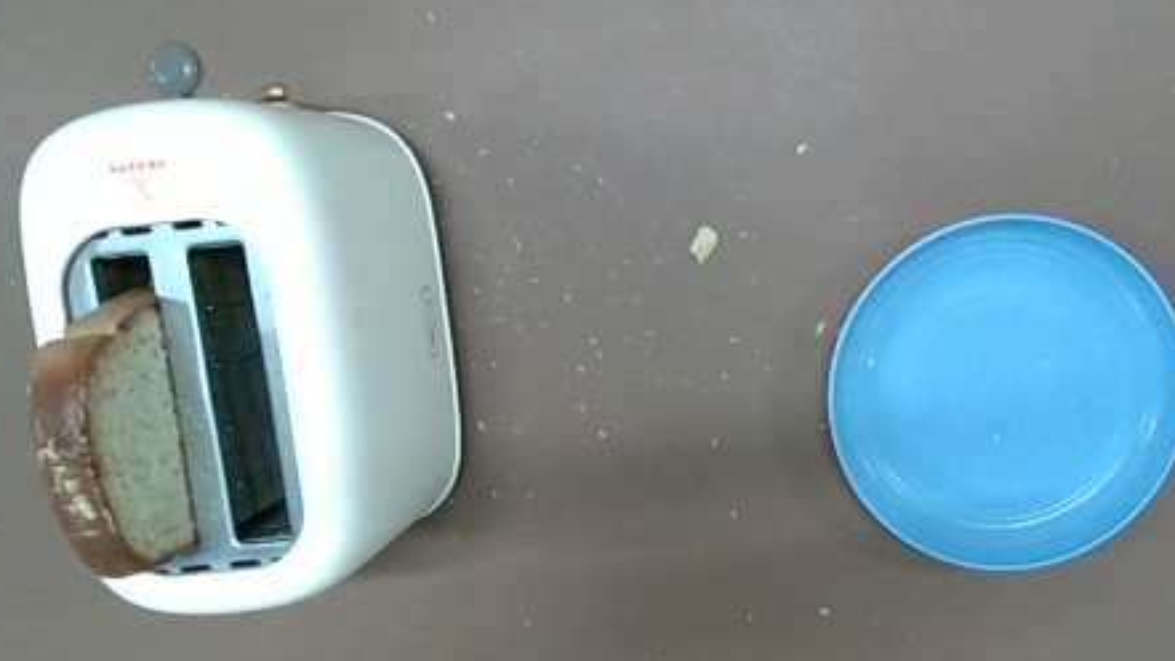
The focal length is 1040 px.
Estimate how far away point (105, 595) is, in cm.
61.5
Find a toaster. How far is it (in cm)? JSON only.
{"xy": [278, 219], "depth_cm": 42.3}
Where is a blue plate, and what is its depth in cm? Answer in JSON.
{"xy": [1011, 374], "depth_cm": 58.0}
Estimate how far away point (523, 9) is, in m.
0.565
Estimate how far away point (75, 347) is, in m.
0.384
